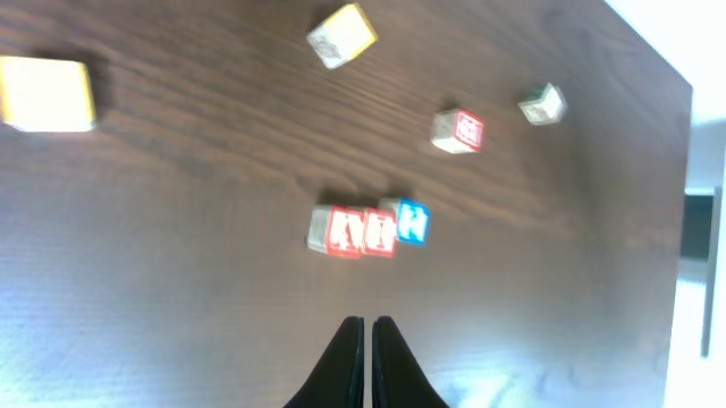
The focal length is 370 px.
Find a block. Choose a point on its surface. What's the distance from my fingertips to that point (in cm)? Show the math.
Where the fingertips would meet: at (362, 334), depth: about 9.5 cm
Block: at (43, 84), depth: about 16.8 cm
Forward = object depth - fingertip depth = 16.8 - 9.5 = 7.3 cm
Right of the fingertips: about -14.8 cm
Down from the fingertips: about -8.9 cm
Distance = sqrt(forward^2 + right^2 + down^2) = sqrt(7.3^2 + (-14.8)^2 + (-8.9)^2) = 18.7 cm
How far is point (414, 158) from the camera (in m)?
0.338
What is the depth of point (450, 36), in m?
0.357
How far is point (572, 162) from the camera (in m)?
0.496
